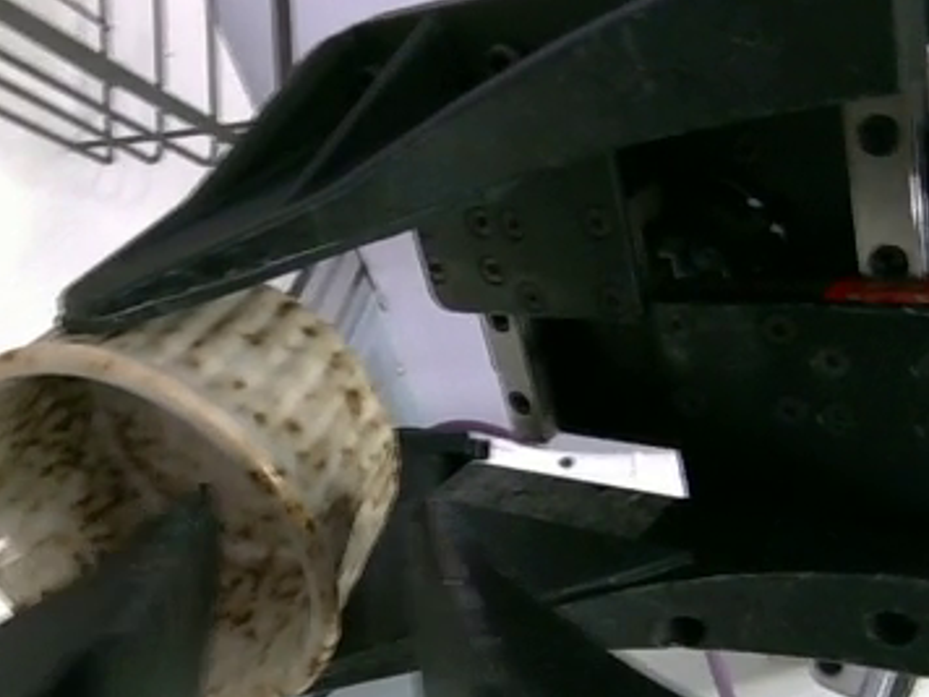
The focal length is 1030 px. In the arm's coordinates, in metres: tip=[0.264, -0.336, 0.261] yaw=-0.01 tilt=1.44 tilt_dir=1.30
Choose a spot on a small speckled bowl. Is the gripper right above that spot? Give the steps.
Small speckled bowl: at (236, 398)
Spot straight below the gripper: (310, 514)
Gap right in the image ~ -0.015 m
Gap up in the image ~ 0.013 m
Image right, in the arm's axes = (cos(yaw), sin(yaw)) = (cos(-0.01), sin(-0.01)) = (1.000, -0.010)
Image up, in the arm's axes = (-sin(yaw), cos(yaw)) = (0.010, 1.000)
Move = gap right * image right + gap up * image up = -0.015 * (1.000, -0.010) + 0.013 * (0.010, 1.000) = (-0.015, 0.013) m
New position = tip + move = (0.264, -0.336) + (-0.015, 0.013) = (0.249, -0.323) m
Length of the move = sqrt((-0.015)**2 + 0.013**2) = 0.01985 m
Lined up (within 0.02 m)? 0.01985 < 0.02, so yes
